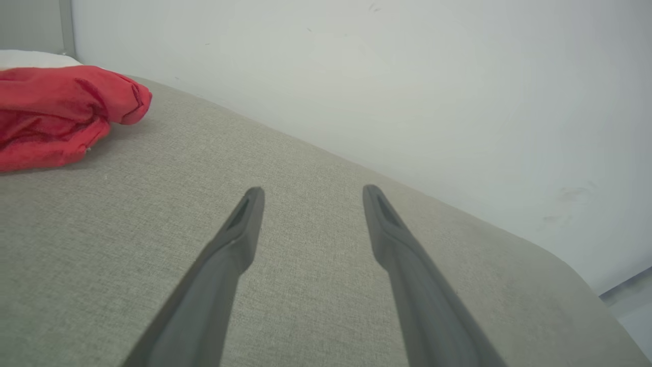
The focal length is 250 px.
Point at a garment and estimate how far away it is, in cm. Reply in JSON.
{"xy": [56, 112], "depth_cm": 20.4}
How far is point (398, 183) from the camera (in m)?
0.49
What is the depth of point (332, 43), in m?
0.54
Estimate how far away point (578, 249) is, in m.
0.78
